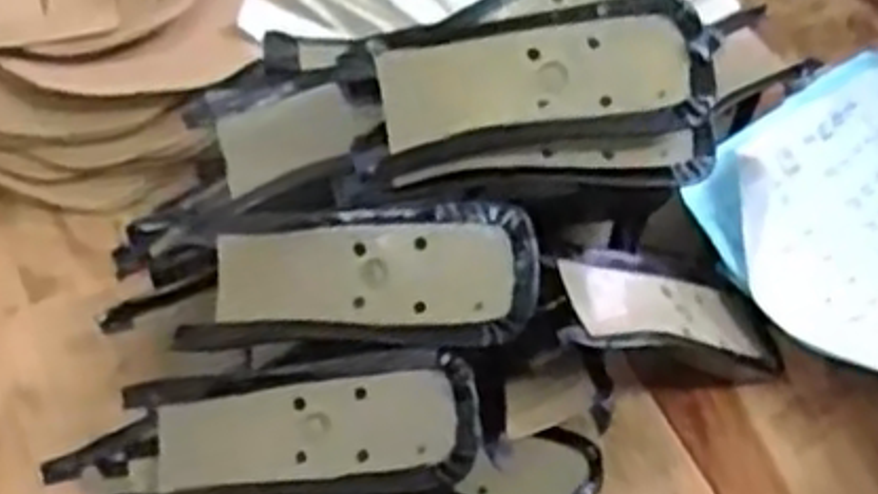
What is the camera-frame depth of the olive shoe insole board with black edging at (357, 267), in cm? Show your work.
Edge pixels: (216, 279), (542, 272)
Actual span across the view ≈ 10.5 cm
Apparent span = √((542 - 216)² + (279 - 272)²) = 326 px
Focal length ≈ 1200 px
Distance = focal length × actual span / apparent span = 1200 × 10.5 / 326 = 38.7 cm
